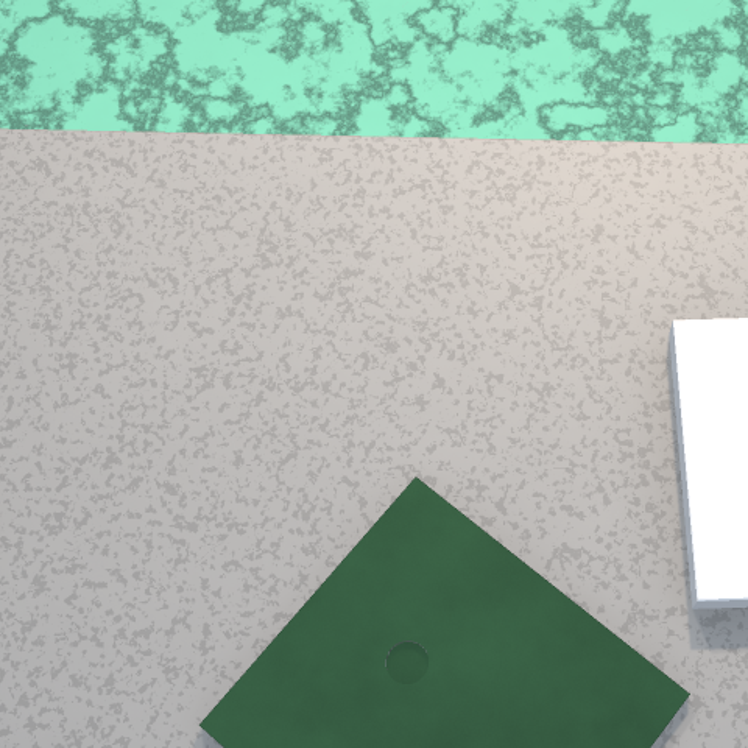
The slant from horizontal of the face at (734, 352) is 0 deg.
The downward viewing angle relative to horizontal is 68 deg.
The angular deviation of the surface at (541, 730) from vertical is 90 deg.
